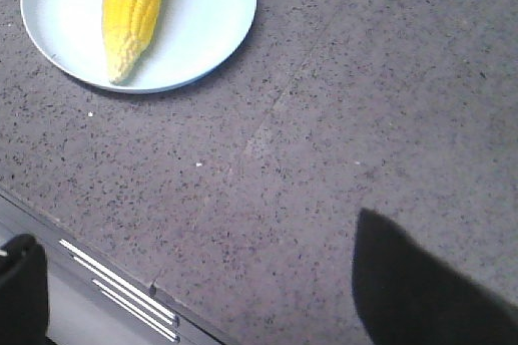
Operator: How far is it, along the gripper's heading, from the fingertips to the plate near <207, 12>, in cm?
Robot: roughly 31.6 cm
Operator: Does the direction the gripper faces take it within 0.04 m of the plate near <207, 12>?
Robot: yes
